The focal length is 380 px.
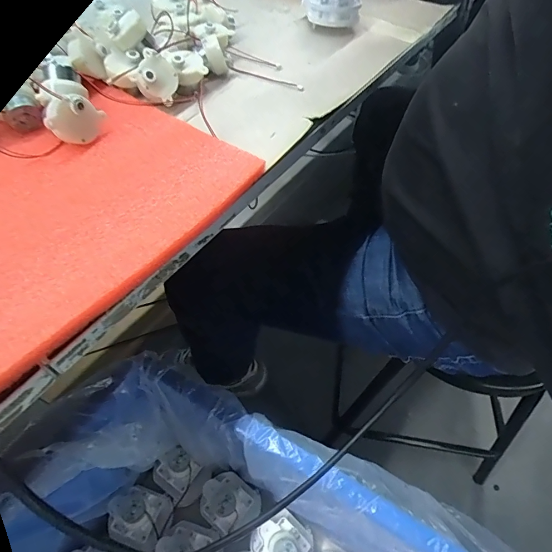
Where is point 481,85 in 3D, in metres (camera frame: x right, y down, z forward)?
(0.159, -0.147, 0.293)

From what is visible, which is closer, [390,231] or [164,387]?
[164,387]

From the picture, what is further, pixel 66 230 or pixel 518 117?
pixel 518 117

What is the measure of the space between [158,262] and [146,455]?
0.266 m

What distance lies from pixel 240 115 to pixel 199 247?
0.141m

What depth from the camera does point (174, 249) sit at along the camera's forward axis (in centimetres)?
22.2

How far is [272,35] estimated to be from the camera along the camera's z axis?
429 mm

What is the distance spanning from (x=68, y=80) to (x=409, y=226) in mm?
315

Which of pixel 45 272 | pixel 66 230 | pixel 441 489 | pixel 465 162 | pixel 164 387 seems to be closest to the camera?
pixel 45 272

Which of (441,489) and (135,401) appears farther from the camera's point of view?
(441,489)

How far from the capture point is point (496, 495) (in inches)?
32.18

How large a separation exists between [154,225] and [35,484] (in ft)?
0.784

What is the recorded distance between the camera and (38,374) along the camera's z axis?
186mm

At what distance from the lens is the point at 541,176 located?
0.221 meters

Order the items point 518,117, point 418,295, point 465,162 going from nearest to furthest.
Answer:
point 518,117
point 465,162
point 418,295

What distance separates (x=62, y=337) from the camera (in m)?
0.185

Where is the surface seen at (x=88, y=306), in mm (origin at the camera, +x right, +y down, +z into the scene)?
(-94, 15, 190)

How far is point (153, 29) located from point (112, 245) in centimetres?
22.0

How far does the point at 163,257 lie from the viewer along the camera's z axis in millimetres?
218

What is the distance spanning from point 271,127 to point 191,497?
1.407 feet

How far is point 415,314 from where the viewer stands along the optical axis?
0.418m

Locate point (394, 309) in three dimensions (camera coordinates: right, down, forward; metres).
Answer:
(0.133, 0.038, 0.425)

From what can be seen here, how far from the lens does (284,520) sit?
0.423 meters
